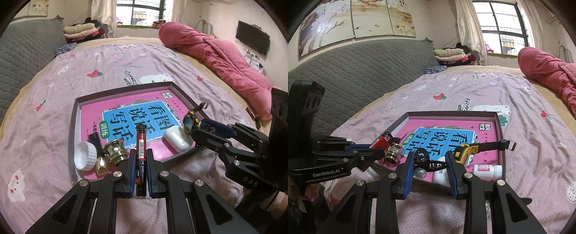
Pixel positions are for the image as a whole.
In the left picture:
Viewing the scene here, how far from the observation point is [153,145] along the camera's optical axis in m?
0.214

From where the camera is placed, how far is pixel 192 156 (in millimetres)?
204

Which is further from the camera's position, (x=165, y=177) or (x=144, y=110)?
(x=144, y=110)

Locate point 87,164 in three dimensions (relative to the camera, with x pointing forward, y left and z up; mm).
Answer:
(148, 84, -62)

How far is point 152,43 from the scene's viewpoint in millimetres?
948

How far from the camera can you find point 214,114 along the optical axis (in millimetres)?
306

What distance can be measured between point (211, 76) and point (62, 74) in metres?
0.850

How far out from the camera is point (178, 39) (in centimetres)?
72.9

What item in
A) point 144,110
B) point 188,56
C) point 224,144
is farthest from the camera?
point 188,56

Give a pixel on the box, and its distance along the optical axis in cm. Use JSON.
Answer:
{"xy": [115, 93], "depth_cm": 29.8}

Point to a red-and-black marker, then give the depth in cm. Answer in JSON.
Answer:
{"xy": [141, 144], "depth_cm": 11.6}

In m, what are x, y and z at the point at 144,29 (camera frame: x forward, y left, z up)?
(2.055, -0.056, 2.375)

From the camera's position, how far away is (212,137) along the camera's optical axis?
115 millimetres

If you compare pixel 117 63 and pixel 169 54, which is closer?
pixel 117 63

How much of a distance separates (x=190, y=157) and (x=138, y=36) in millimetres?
2993

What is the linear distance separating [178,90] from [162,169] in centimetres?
28.5

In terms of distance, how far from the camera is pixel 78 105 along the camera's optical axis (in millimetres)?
266

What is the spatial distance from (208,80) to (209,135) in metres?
0.516

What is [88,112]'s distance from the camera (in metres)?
0.265
